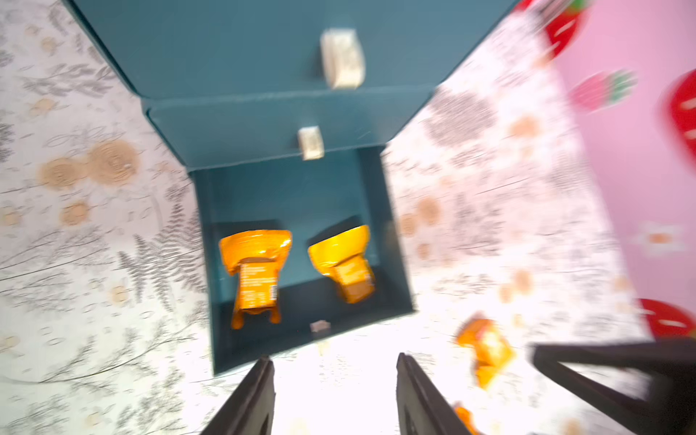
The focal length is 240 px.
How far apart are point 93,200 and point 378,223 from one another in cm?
28.5

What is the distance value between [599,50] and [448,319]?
58.7 cm

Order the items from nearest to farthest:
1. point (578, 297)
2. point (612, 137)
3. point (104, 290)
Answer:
point (104, 290), point (578, 297), point (612, 137)

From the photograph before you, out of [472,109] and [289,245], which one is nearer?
[289,245]

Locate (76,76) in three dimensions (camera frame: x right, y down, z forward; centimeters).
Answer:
(-26.6, -14.3, 24.7)

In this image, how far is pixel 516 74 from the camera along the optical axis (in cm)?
44.8

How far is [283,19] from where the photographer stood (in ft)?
0.314

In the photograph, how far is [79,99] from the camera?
0.800ft

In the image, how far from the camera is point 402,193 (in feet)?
1.073

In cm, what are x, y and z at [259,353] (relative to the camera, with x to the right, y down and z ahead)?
(-7.3, 11.0, 22.4)

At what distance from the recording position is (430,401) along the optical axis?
7.1 centimetres

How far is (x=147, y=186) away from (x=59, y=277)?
10.2 centimetres

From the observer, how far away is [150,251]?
0.776 ft

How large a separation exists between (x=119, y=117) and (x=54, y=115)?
52 millimetres

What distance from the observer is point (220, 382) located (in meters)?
0.233

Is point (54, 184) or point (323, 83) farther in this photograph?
point (54, 184)

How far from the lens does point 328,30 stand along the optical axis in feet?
0.343
